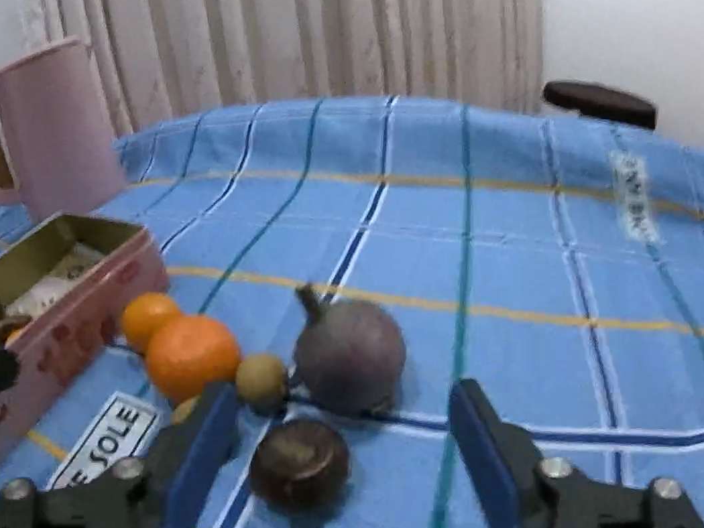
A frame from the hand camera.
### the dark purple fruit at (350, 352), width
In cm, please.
The dark purple fruit at (350, 352): about 4.6 cm.

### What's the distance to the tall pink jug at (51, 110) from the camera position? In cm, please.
Around 35.0 cm.

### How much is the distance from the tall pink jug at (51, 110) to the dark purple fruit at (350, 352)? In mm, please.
It comes to 441 mm.

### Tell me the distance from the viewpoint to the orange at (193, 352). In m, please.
Somewhere near 0.177 m.

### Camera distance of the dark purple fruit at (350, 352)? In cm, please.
It's roughly 15.8 cm from the lens.

